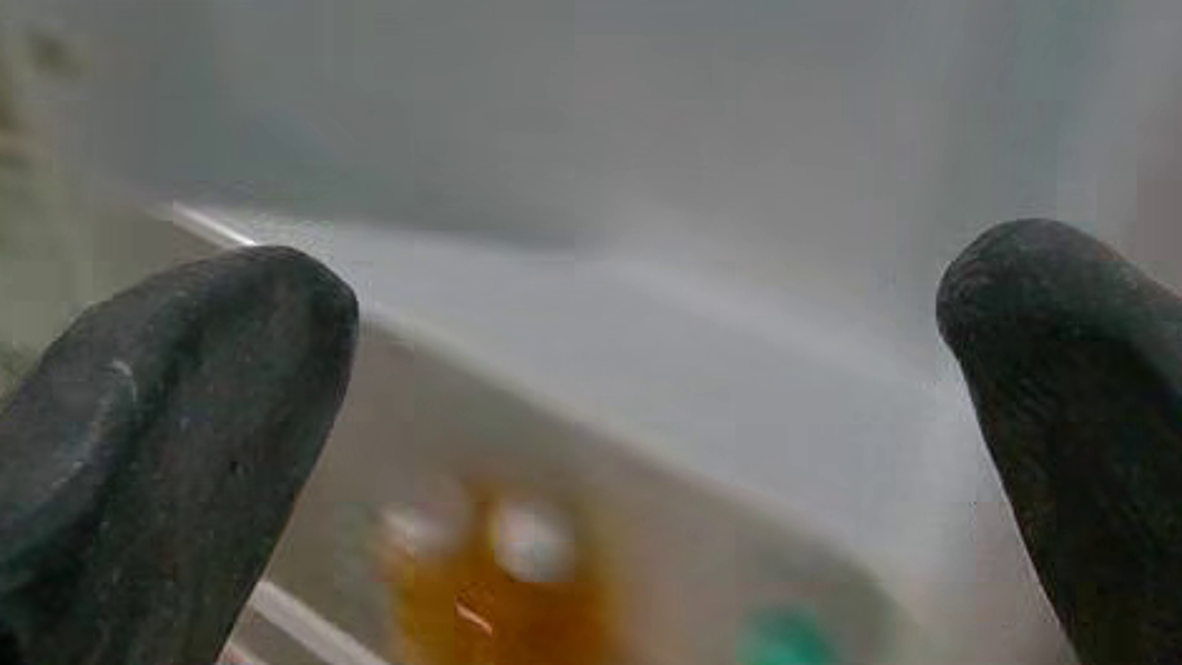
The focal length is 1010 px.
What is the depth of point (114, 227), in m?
0.382
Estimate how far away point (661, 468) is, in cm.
27.4
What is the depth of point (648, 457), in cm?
27.5
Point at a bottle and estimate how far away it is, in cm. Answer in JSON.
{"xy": [533, 598], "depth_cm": 41.4}
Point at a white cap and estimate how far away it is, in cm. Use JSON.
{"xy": [533, 535], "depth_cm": 40.7}
